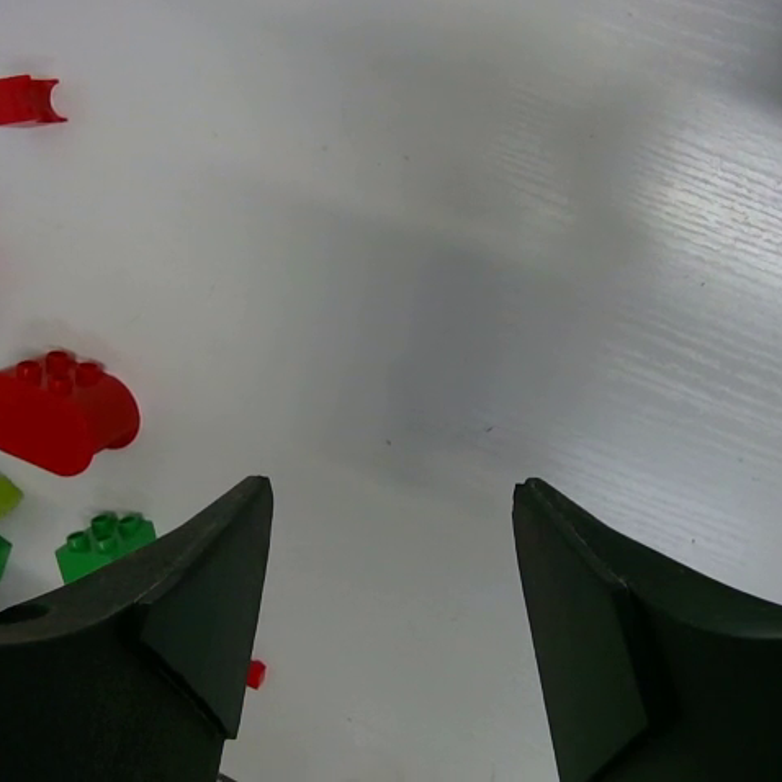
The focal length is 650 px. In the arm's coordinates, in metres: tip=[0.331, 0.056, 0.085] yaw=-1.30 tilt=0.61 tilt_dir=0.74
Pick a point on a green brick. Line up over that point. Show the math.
Green brick: at (113, 537)
Where the gripper would land: (475, 371)
Error right in the image ≈ -0.166 m
Error up in the image ≈ -0.091 m
Image right, in the arm's axes = (cos(yaw), sin(yaw)) = (cos(-1.30), sin(-1.30)) = (0.267, -0.964)
Image up, in the arm's axes = (-sin(yaw), cos(yaw)) = (0.964, 0.267)
Move = error right · image right + error up · image up = -0.166 · (0.267, -0.964) + (-0.091) · (0.964, 0.267) = (-0.132, 0.136) m
Target = tip + move = (0.331, 0.056) + (-0.132, 0.136) = (0.199, 0.192) m
Distance to move = √((-0.132)² + 0.136²) = 0.190 m
Lined up before the move (within 0.02 m)? 0.190 ≥ 0.02, so no
